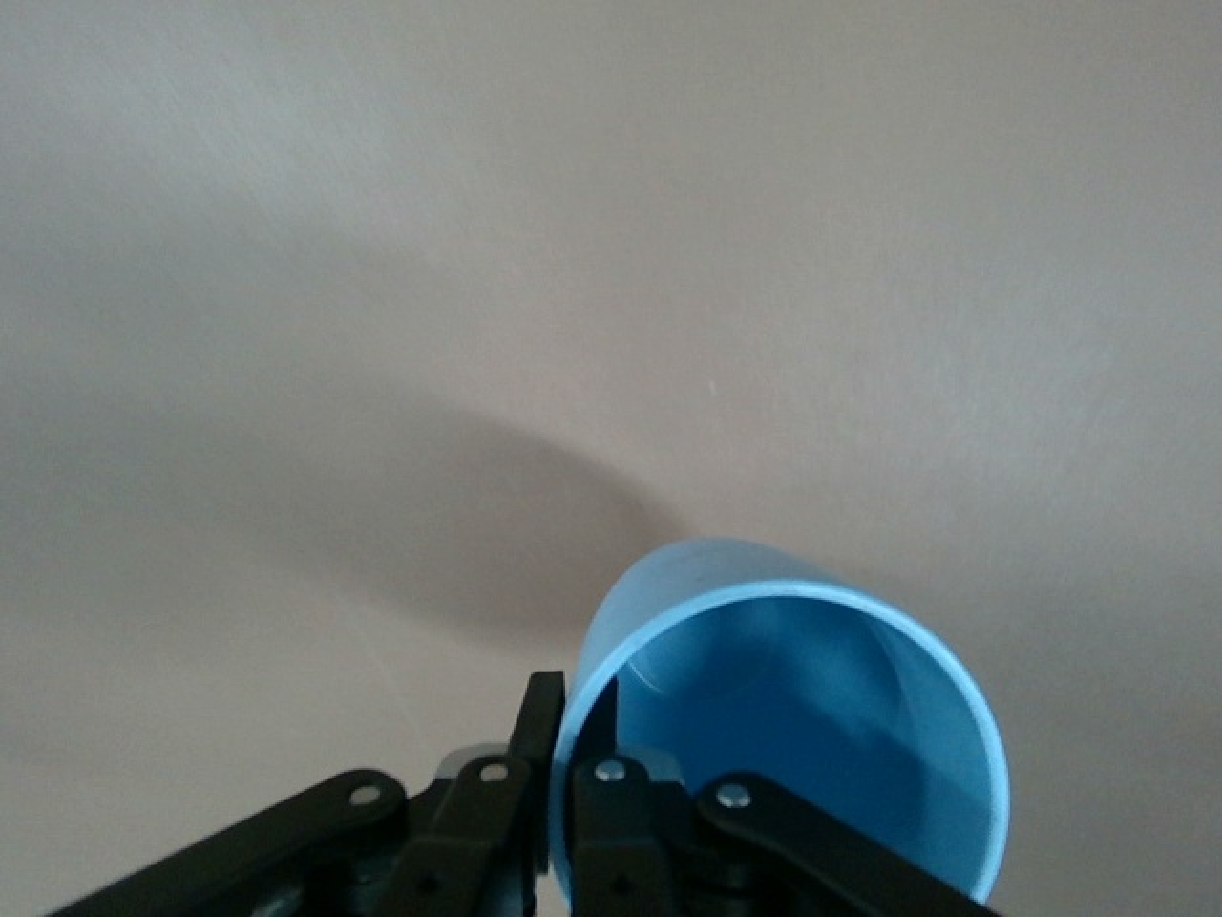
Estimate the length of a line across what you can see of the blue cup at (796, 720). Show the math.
Physical size ≈ 7.7 cm
Opposite edges: (564, 719), (996, 721)
Size in pixels = √((996 - 564)² + (721 - 719)²) = 432 px
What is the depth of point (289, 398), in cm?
25.2
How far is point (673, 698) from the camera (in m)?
0.227
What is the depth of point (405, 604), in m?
0.264
